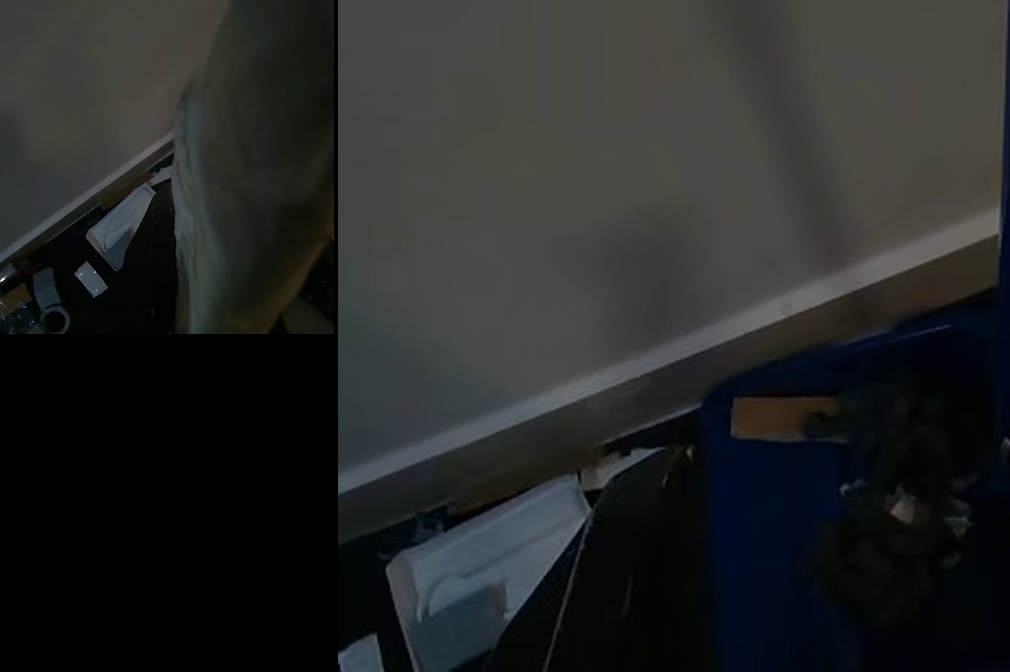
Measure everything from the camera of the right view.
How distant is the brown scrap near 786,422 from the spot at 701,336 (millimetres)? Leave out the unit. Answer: 91
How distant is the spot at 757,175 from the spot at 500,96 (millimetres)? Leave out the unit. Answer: 149
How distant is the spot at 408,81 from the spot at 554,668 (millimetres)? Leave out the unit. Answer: 355
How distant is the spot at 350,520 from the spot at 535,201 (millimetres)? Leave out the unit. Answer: 386
